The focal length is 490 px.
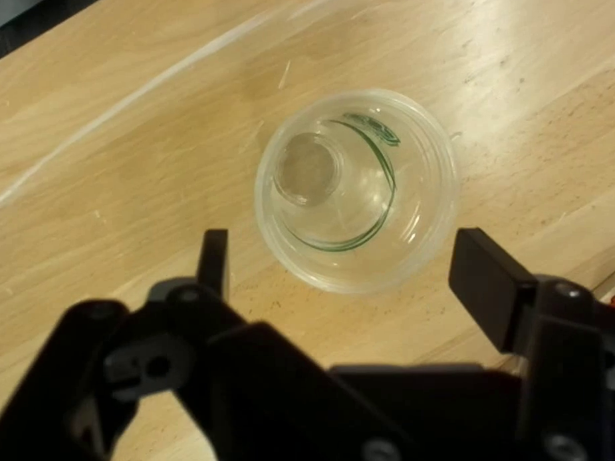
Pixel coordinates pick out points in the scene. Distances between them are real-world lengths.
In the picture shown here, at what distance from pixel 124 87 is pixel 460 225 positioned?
25.6cm

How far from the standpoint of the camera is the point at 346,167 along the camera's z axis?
1.129 feet

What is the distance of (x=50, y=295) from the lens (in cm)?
32.1

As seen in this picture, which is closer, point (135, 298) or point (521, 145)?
point (135, 298)

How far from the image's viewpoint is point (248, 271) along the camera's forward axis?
1.141 ft

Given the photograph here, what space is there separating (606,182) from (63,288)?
40.7cm

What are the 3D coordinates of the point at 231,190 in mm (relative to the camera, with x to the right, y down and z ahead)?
(-52, -27, 331)

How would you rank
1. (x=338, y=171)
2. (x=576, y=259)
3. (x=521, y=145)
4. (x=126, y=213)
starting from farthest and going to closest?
(x=576, y=259), (x=521, y=145), (x=338, y=171), (x=126, y=213)

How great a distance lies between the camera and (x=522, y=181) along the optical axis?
0.376m

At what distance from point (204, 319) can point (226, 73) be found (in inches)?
9.38

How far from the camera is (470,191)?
369 millimetres

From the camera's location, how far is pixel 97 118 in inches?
11.83

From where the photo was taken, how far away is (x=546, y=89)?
362 mm

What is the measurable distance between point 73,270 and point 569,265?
0.374m

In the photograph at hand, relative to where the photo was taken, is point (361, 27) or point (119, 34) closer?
point (119, 34)

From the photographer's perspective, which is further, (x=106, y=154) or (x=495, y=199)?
(x=495, y=199)

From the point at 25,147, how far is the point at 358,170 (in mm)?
220

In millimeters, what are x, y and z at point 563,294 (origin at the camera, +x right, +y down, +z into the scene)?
(61, 15, 122)

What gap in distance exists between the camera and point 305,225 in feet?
1.143

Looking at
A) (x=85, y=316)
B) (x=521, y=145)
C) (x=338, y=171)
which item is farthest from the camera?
(x=521, y=145)

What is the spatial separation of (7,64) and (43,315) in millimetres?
165

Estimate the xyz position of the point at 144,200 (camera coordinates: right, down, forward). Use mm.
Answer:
(-110, -20, 319)

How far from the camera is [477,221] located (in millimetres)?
377
